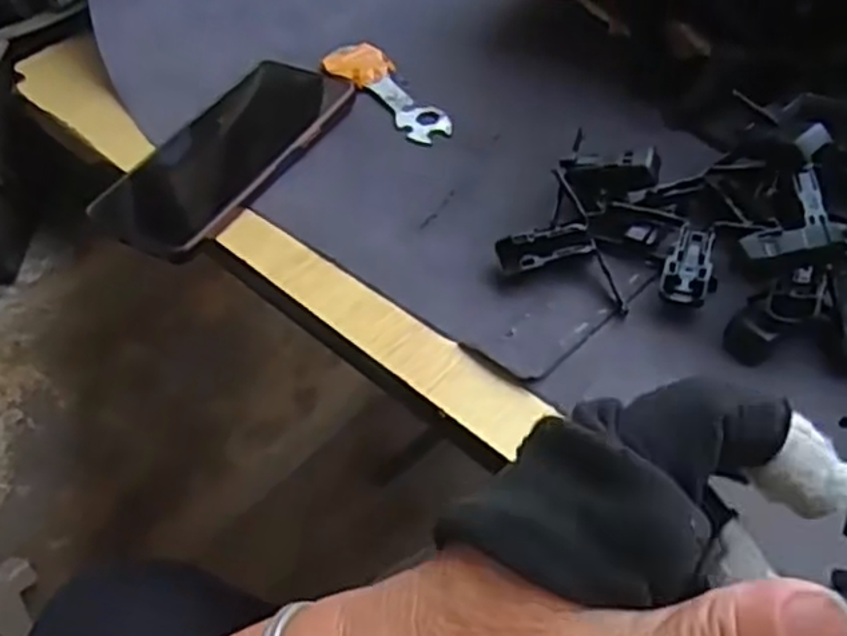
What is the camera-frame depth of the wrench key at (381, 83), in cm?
53.8
